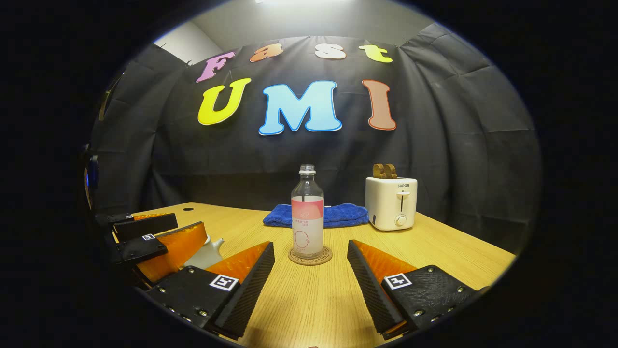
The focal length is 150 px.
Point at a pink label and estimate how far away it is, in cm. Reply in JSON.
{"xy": [307, 210], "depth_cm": 21.6}
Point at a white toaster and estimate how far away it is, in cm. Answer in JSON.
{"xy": [389, 192], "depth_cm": 31.4}
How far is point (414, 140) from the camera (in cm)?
49.8
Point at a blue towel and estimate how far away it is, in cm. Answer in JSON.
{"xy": [344, 215], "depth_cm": 39.8}
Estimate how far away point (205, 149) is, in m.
0.604
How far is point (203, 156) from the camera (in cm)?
60.6
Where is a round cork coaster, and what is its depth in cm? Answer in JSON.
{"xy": [322, 259], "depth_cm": 22.4}
